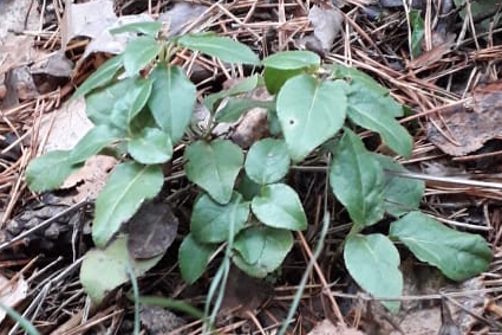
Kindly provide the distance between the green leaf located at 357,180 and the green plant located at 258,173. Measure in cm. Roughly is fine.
4 cm.

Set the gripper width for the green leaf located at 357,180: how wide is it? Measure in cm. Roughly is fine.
2 cm.

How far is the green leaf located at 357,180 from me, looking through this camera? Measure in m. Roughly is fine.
0.43 m.

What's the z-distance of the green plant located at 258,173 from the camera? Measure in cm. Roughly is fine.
44 cm.

